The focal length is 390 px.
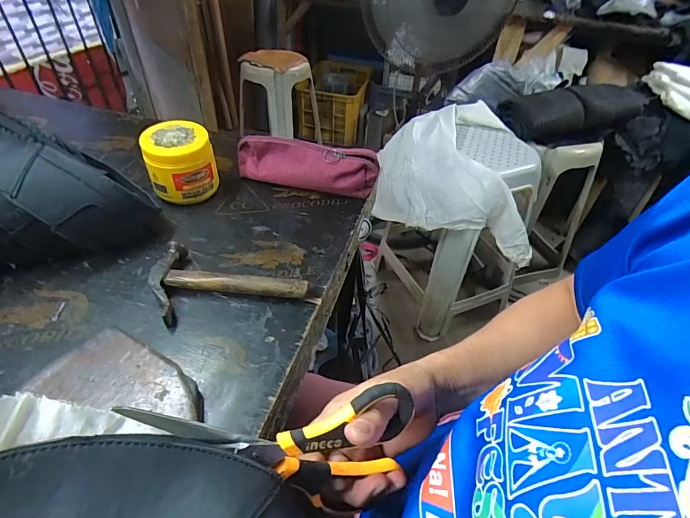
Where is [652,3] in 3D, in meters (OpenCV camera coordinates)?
(1.040, -0.864, 1.319)

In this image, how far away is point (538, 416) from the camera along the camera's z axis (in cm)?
20.9

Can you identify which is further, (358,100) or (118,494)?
(358,100)

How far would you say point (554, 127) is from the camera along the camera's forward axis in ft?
3.66

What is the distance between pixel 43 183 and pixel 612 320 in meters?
0.55

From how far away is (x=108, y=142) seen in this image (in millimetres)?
718

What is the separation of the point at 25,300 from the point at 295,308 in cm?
30.9

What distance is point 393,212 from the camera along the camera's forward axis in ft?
3.65

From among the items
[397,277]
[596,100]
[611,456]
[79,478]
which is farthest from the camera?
[397,277]

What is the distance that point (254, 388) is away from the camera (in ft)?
1.26

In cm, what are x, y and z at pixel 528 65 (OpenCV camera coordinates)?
(66.5, -70.0, 141.0)

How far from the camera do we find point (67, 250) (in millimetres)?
471

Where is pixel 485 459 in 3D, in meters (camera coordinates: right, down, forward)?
(0.082, 0.117, 0.227)

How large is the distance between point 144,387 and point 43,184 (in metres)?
0.26

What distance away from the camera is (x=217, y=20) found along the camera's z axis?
2.19m

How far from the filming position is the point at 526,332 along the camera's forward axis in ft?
1.17

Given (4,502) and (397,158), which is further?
(397,158)

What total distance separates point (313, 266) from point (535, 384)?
32.7 cm

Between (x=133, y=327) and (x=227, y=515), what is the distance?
0.29 meters

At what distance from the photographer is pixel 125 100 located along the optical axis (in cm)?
210.8

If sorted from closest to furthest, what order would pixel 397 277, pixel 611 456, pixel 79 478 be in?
pixel 611 456, pixel 79 478, pixel 397 277

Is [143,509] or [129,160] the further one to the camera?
[129,160]

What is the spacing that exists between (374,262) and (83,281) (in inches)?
43.90
